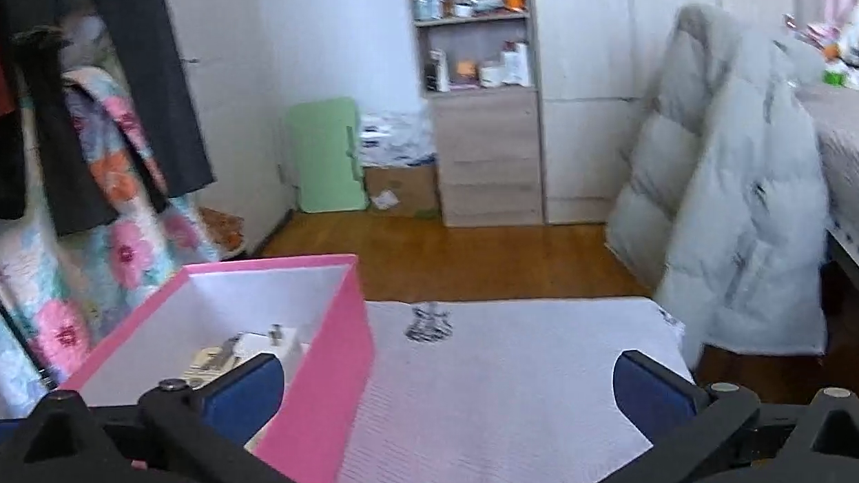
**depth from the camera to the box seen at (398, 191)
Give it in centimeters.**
244.3 centimeters

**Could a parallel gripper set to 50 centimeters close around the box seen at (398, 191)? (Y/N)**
Y

